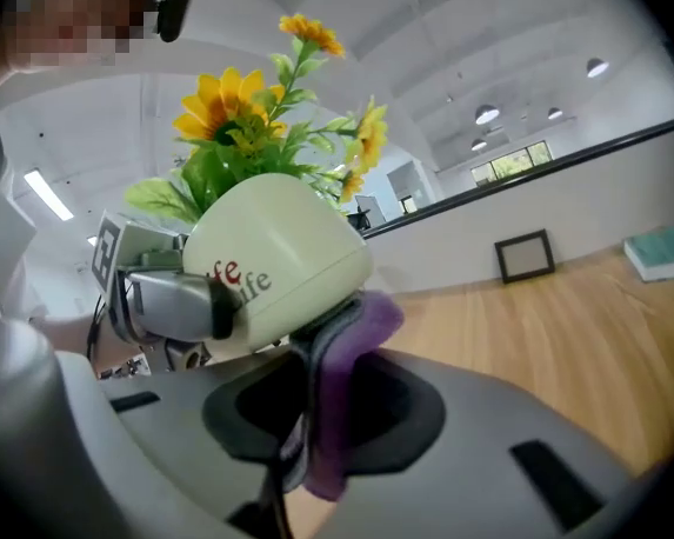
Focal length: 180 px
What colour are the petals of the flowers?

The petals are yellow and orange.

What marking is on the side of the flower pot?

It has printed lettering in red and grey, with the word "life" partly visible.

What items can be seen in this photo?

Potted flowers, cloth, gripper, picture frame, book, table, ceiling lights.

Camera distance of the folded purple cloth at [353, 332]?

The folded purple cloth at [353, 332] sits about 0.084 m away.

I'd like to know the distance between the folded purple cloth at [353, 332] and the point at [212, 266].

Approximately 0.071 m.

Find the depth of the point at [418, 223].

Somewhere near 0.525 m.

